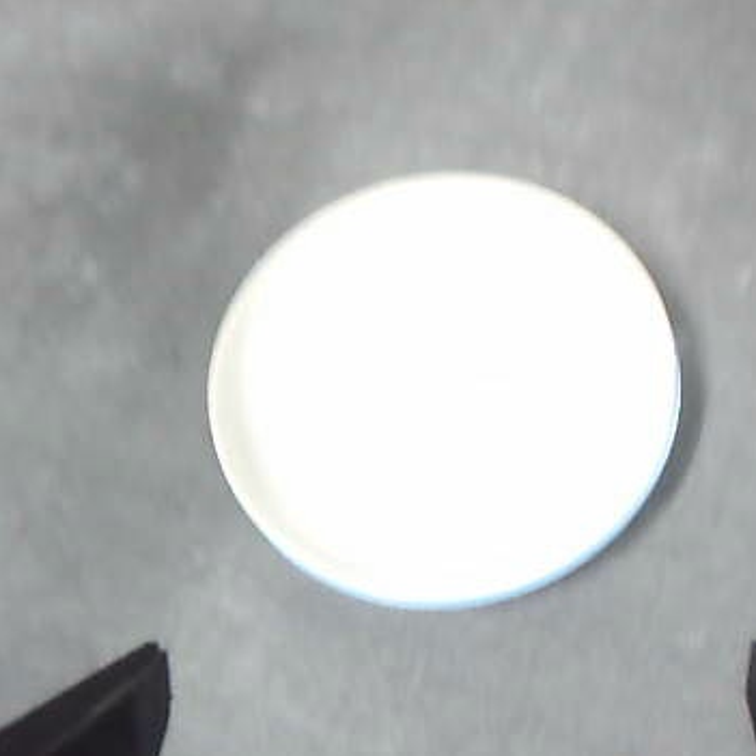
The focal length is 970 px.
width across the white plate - 8.3 inches
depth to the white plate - 17.7 inches
